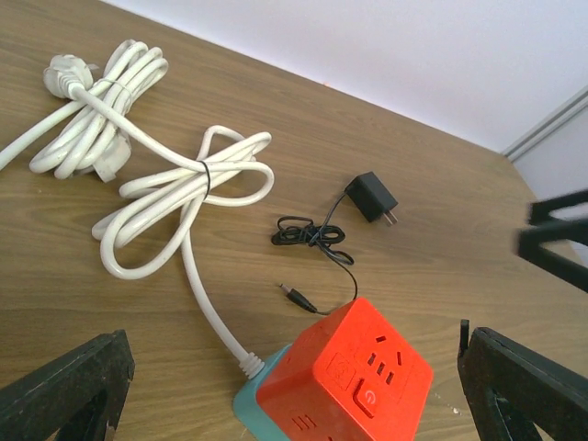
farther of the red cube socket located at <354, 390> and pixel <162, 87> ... pixel <162, 87>
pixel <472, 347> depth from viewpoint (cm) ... 8.8
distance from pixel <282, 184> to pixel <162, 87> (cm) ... 15.4
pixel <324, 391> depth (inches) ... 6.2
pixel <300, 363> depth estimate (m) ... 0.173
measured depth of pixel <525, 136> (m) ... 0.805
